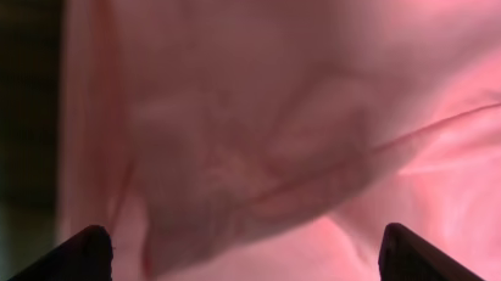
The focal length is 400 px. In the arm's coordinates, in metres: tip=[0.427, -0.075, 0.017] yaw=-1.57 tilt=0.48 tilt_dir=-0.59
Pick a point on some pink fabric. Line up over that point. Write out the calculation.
Pink fabric: pixel (345, 50)
Going straight down, the gripper lands at: (214, 213)
Offset right in the picture ≈ 0.041 m
Offset up in the picture ≈ 0.049 m
Picture right, in the arm's axes = (cos(yaw), sin(yaw)) = (cos(-1.57), sin(-1.57)) = (0.001, -1.000)
Picture up, in the arm's axes = (-sin(yaw), cos(yaw)) = (1.000, 0.001)
Move = offset right × picture right + offset up × picture up = 0.041 × (0.001, -1.000) + 0.049 × (1.000, 0.001) = (0.049, -0.041) m
Target = tip + move = (0.427, -0.075) + (0.049, -0.041) = (0.476, -0.116) m
Length of the move = √(0.049² + (-0.041)²) = 0.064 m
Lined up before the move (within 0.02 m)? 0.064 ≥ 0.02, so no
